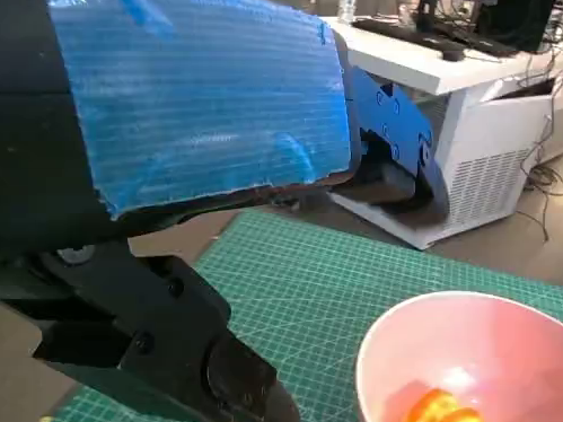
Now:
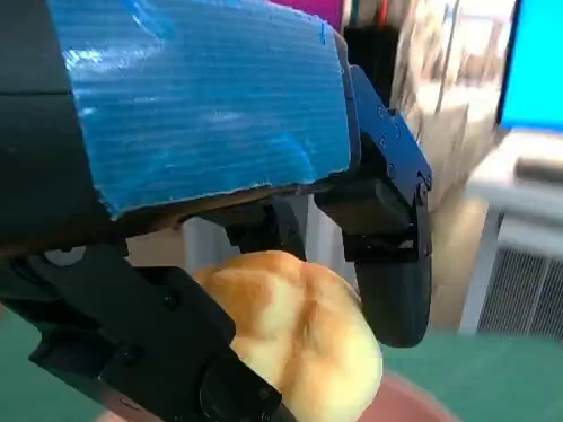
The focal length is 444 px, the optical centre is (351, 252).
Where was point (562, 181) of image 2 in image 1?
out of view
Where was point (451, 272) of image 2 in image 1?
out of view
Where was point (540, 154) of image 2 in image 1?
out of view
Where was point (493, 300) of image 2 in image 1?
out of view
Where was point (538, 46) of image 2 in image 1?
out of view
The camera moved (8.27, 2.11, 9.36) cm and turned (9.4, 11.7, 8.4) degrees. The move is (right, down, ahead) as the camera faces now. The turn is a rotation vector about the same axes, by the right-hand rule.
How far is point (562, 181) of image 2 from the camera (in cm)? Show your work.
In image 1: out of view, so can't triangulate
Estimated depth ≈ 99.0 cm
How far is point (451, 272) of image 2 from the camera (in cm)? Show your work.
In image 1: out of view, so can't triangulate
Estimated depth ≈ 199.4 cm
